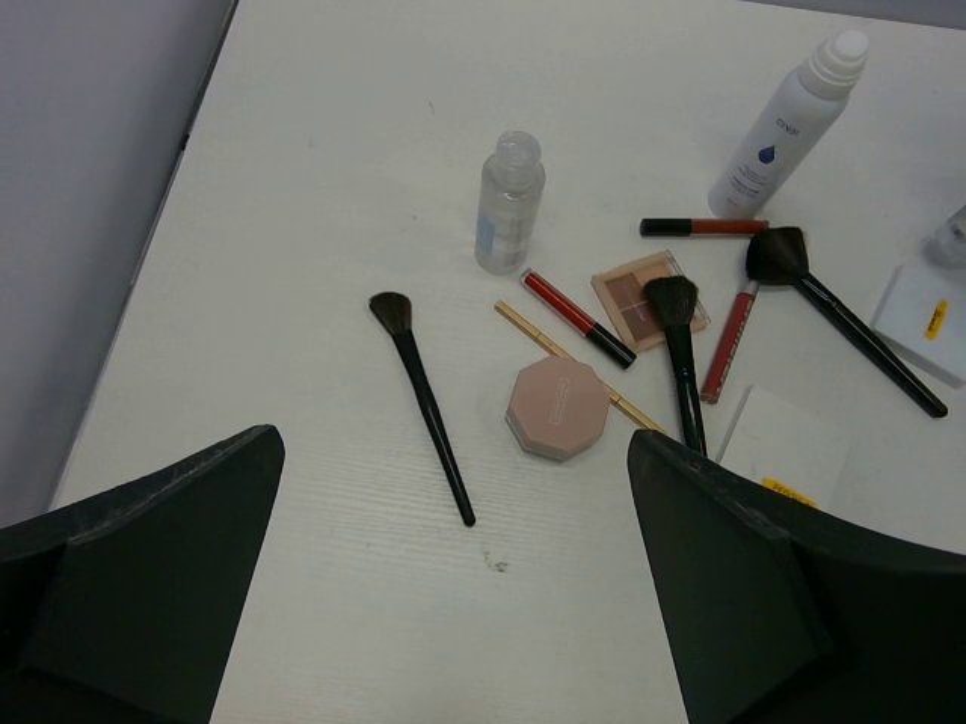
Tap the white spray bottle seen at [785, 128] on its right side, camera view. Does the white spray bottle seen at [785, 128] end up closer or farther, relative to the eyeshadow palette? Closer
Which side of the white spray bottle seen at [785, 128] would I tap, right or left as seen in the image, to move it closer to the eyeshadow palette? Right
